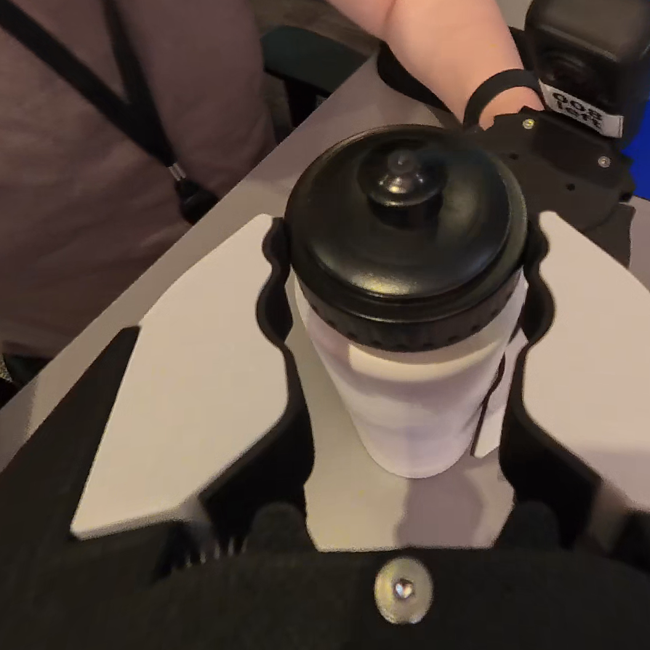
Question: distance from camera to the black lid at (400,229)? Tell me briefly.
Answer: The depth is 114 millimetres.

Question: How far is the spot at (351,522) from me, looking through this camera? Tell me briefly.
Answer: Estimated at 299 millimetres.

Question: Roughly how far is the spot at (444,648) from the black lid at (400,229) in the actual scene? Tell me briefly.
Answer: Around 83 millimetres, point to point.

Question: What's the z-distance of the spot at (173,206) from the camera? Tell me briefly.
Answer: About 430 millimetres from the camera.

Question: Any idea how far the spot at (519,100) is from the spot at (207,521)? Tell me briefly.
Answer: approx 316 millimetres

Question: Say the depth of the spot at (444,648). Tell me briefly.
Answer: Its depth is about 51 millimetres.

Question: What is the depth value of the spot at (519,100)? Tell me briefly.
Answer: Its depth is about 293 millimetres.

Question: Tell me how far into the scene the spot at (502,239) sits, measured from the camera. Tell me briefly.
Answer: Somewhere near 110 millimetres.

